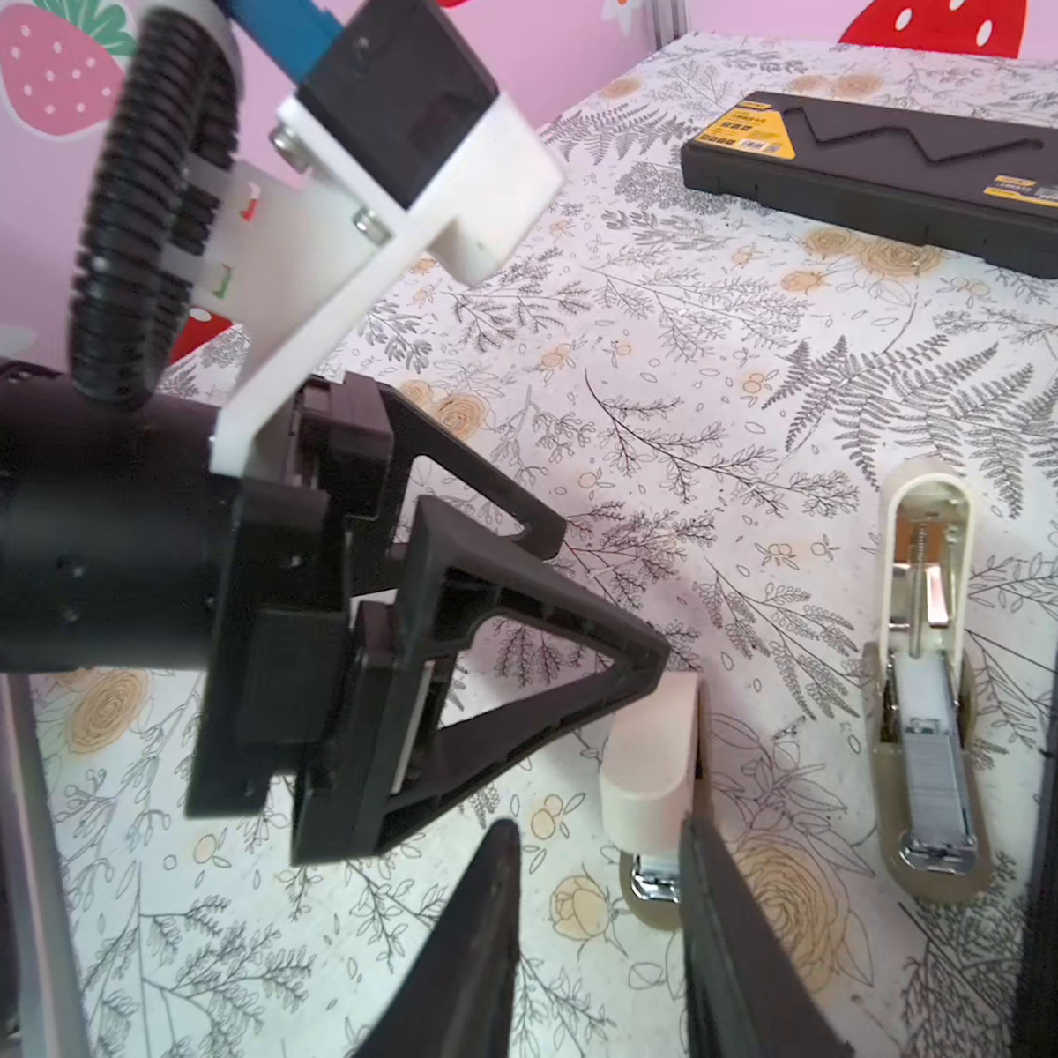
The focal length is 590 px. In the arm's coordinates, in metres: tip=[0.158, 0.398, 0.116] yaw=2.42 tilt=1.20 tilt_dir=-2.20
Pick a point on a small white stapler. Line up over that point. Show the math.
Small white stapler: pixel (935, 850)
Going straight down, the gripper lands at: (673, 948)
Offset right in the picture ~ 0.073 m
Offset up in the picture ~ 0.017 m
Picture right, in the arm's axes = (cos(yaw), sin(yaw)) = (cos(2.42), sin(2.42)) = (-0.751, 0.661)
Picture up, in the arm's axes = (-sin(yaw), cos(yaw)) = (-0.661, -0.751)
Move = offset right * picture right + offset up * picture up = 0.073 * (-0.751, 0.661) + 0.017 * (-0.661, -0.751) = (-0.066, 0.035) m
Target = tip + move = (0.158, 0.398) + (-0.066, 0.035) = (0.092, 0.433) m
Distance to move = sqrt((-0.066)**2 + 0.035**2) = 0.075 m
Lined up before moving (within 0.02 m)? 0.075 >= 0.02, so no
